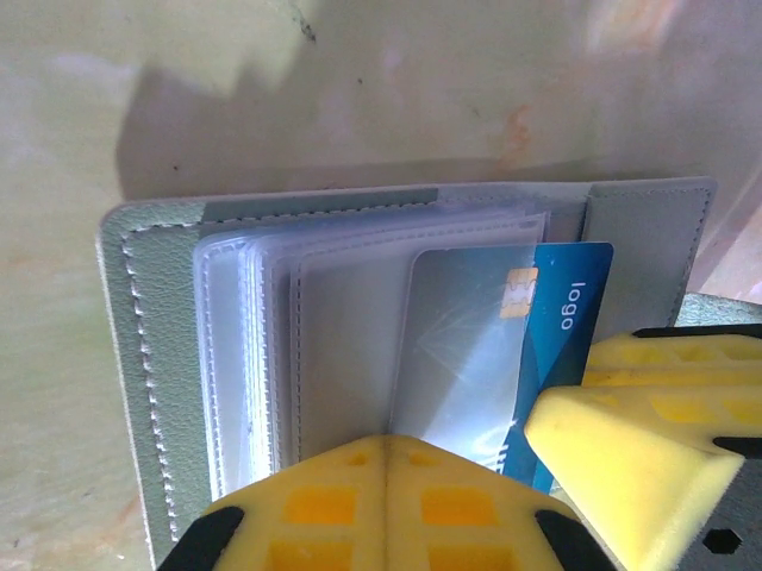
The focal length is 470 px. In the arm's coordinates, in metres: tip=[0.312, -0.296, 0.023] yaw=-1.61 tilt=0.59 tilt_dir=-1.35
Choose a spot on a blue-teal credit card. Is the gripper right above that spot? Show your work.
Blue-teal credit card: pixel (573, 270)
Where the gripper would land: (386, 431)
Error right in the image: about 0.042 m
Error up in the image: about 0.029 m
Image right, in the arm's axes = (cos(yaw), sin(yaw)) = (cos(-1.61), sin(-1.61)) = (-0.039, -0.999)
Image up, in the arm's axes = (-sin(yaw), cos(yaw)) = (0.999, -0.039)
Move = error right * image right + error up * image up = 0.042 * (-0.039, -0.999) + 0.029 * (0.999, -0.039) = (0.027, -0.043) m
Goal = tip + move = (0.312, -0.296) + (0.027, -0.043) = (0.339, -0.339) m
Distance to move = sqrt(0.027^2 + (-0.043)^2) = 0.051 m
Lined up (within 0.02 m)? 0.051 >= 0.02, so no
